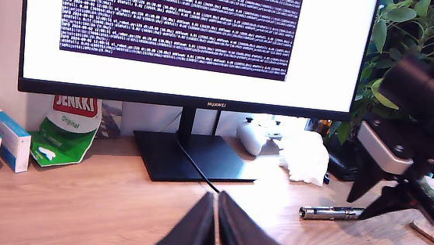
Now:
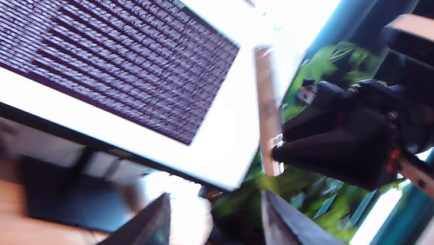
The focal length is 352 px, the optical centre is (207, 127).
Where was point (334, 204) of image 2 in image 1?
out of view
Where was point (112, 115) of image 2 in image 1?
[198, 70]
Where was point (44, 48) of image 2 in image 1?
[117, 23]
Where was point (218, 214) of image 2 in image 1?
[332, 144]
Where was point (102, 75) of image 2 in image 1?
[175, 34]
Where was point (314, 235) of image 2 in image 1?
on the gripper
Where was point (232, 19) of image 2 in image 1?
out of view
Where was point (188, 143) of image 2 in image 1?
[282, 79]
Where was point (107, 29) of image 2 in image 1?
out of view
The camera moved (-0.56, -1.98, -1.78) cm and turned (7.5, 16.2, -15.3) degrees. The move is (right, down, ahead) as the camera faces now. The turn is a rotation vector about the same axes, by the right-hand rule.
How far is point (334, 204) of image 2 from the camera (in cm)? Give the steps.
Match in image 1: out of view, so can't triangulate
Estimated depth ≈ 84.6 cm
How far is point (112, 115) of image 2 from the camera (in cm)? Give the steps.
Match in image 1: (198, 70)
Lens distortion: small
Without the rotation = (198, 70) rotated by (-7.5, -16.2, 15.3) degrees = (107, 101)
Parallax in y = 101 − 115 = -14 px
Pixels from centre = 101 − 127 = -26 px
Depth = (focal length × move down − pixels from centre × move ahead) / parallax = (352 × (-1.98) − (-26) × (-1.78)) / (-14) = (-696.96 − 46.28) / (-14) = -743.24 / (-14) = 53.1 cm
